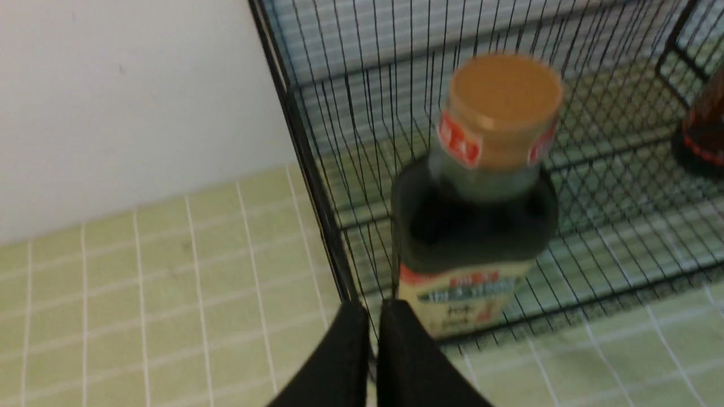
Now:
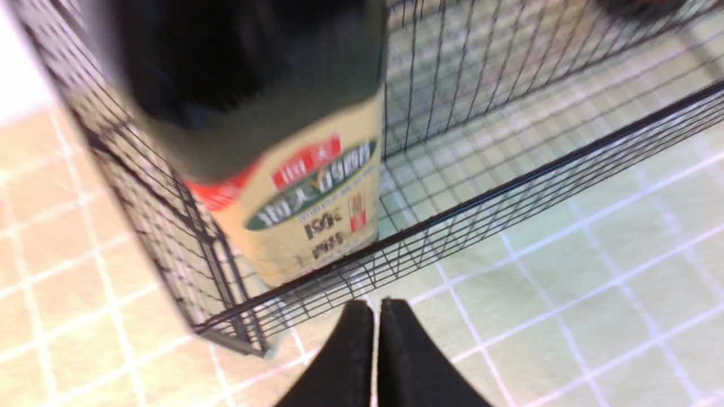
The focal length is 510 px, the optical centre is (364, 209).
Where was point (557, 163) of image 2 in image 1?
[642, 289]
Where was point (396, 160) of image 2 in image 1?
hidden
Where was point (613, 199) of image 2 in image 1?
[684, 313]
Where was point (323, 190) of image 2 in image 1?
[474, 294]
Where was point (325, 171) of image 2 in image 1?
[481, 286]
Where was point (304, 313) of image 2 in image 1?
hidden
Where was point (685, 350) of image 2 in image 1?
out of view
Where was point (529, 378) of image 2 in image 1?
out of view
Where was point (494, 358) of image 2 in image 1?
out of view
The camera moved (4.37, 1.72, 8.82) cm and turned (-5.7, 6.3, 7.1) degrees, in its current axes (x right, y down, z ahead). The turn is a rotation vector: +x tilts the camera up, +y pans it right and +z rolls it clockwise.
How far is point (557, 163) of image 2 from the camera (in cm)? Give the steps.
Same point in image 1: (642, 289)
Lens distortion: small
Corrected for the turn = (642, 289) rotated by (5.7, -6.3, -7.1) degrees = (576, 206)
Shift in y = 206 - 163 = 43 px
Pixels from centre = 206 - 209 = -3 px
Depth = (focal length · move down - pixels from centre · move ahead) / shift = (510 · 1.72 - (-3) · 8.82) / 43 = (877.2 - (-26.46)) / 43 = 903.66 / 43 = 21.0 cm
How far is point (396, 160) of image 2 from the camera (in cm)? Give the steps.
Same point in image 1: hidden, so can't triangulate
Depth ≈ 34.6 cm
